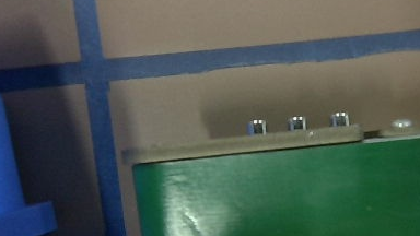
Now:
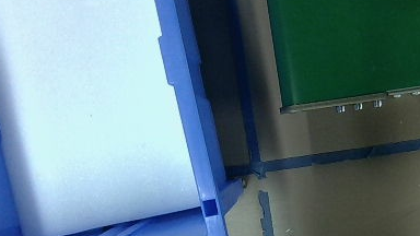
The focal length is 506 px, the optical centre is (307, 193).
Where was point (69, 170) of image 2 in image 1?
out of view
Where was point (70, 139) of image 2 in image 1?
out of view
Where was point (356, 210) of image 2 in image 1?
out of view
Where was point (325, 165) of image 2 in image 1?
out of view
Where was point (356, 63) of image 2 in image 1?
out of view
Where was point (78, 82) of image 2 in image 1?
out of view
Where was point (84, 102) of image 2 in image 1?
out of view
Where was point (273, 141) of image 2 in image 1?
out of view
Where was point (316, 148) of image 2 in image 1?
out of view
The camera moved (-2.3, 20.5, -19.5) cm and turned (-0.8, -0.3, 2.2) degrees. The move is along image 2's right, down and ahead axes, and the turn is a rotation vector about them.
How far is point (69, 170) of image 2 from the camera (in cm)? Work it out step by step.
Match in image 1: out of view, so can't triangulate
Estimated depth ≈ 42.7 cm
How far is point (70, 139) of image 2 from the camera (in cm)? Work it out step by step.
Match in image 1: out of view, so can't triangulate
Estimated depth ≈ 42.5 cm
